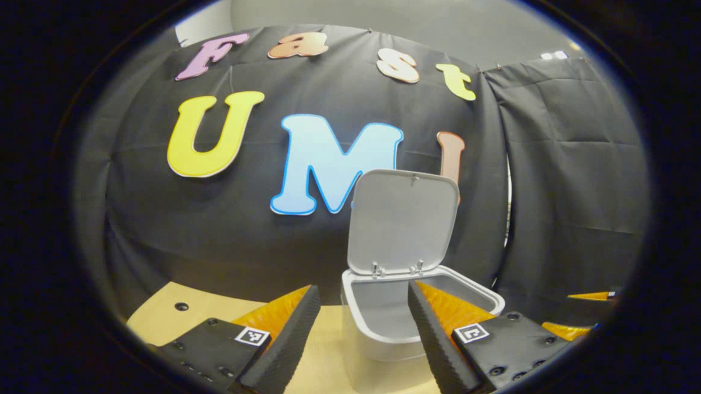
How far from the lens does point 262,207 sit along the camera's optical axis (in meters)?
0.535

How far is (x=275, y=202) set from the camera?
536 mm

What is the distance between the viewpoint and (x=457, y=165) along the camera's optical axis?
2.332 feet

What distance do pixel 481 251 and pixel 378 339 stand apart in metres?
0.815

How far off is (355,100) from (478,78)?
1.032 meters

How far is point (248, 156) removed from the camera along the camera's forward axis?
52.6 centimetres

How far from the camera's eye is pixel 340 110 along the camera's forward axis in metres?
0.616

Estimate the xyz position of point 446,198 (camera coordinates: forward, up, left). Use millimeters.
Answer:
(351, -2, -189)

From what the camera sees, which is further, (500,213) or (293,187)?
(500,213)

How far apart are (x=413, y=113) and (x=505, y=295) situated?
1.054 metres

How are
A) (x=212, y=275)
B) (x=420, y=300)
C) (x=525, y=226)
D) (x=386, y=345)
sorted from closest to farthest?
(x=420, y=300) < (x=386, y=345) < (x=212, y=275) < (x=525, y=226)

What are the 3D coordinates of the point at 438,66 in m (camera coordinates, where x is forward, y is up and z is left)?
(0.762, 0.844, -0.477)

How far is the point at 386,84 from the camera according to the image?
676 mm

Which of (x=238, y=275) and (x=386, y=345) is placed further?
(x=238, y=275)

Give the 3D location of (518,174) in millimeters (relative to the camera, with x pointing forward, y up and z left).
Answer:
(705, 142, -854)

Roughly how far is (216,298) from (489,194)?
124.0 cm

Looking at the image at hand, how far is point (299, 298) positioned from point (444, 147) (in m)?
0.773

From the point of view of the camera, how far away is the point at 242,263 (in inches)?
20.15

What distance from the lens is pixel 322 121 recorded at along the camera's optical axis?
575 mm

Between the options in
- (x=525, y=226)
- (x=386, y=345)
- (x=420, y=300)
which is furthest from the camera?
(x=525, y=226)

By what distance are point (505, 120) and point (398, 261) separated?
3.837 feet

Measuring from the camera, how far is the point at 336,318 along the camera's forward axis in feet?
1.671

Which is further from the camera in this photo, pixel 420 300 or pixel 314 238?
pixel 314 238
